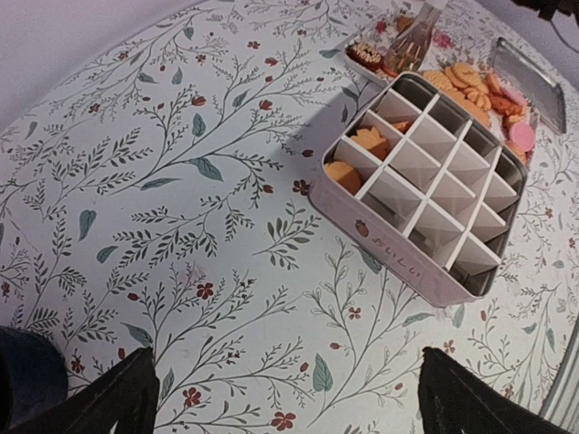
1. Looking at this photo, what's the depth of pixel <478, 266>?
Roughly 0.245m
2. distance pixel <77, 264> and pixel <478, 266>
Roughly 0.365m
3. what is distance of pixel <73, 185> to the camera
Roughly 0.263m
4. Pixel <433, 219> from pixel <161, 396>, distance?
Roughly 0.272m
